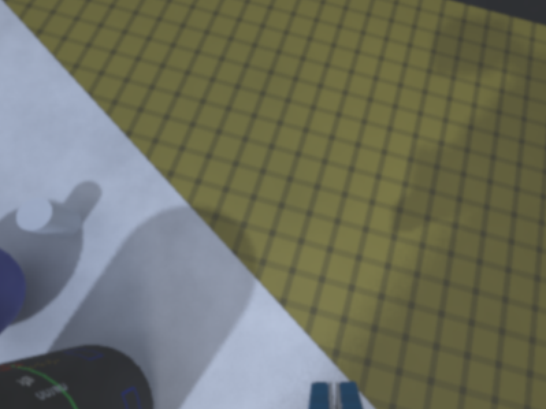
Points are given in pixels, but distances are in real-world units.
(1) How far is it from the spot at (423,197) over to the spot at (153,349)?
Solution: 0.180 meters
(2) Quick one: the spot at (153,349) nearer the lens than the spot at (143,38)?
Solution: Yes
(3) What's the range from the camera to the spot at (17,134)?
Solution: 0.235 meters
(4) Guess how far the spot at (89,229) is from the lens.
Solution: 0.215 meters
